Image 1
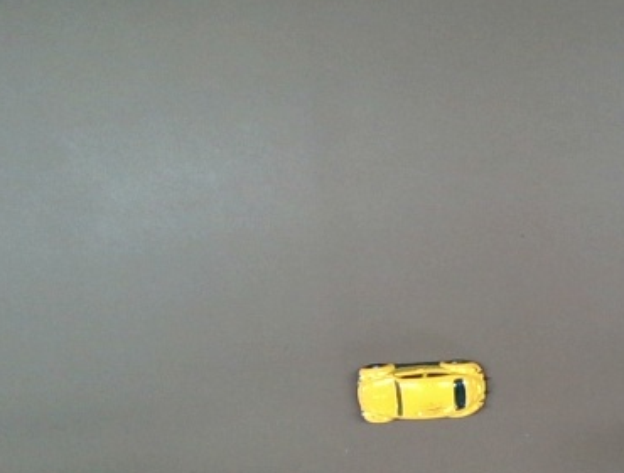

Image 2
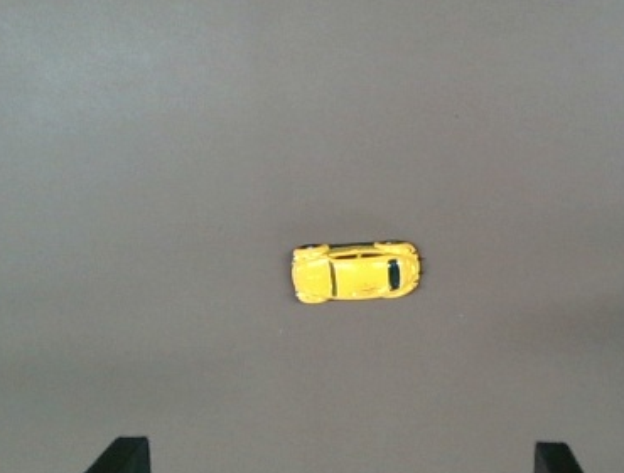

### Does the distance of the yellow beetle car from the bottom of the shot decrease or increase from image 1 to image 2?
increase

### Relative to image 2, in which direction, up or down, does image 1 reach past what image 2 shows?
up

